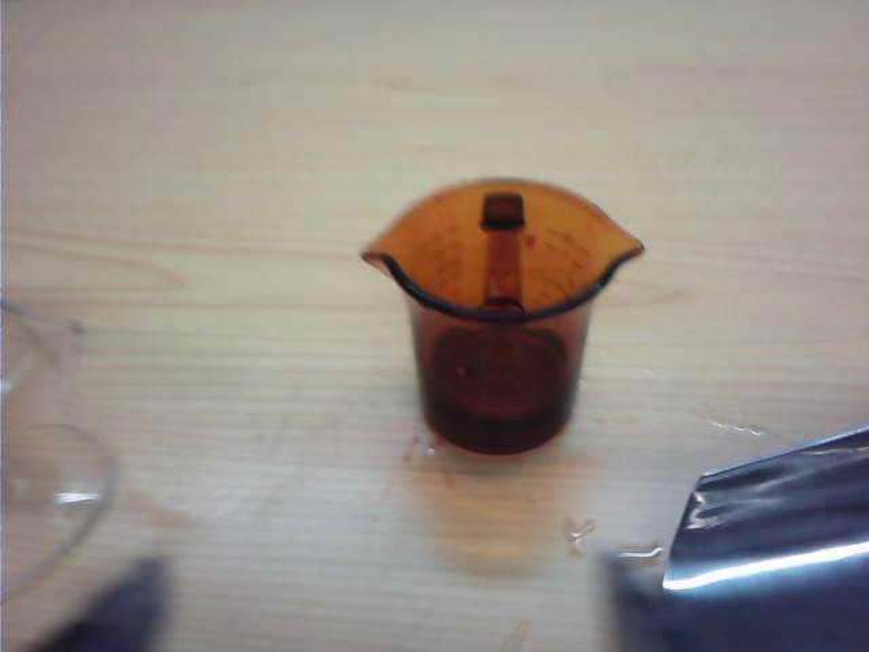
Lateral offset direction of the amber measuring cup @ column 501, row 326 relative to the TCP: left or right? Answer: right
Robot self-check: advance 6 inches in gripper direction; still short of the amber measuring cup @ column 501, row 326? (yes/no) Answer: no
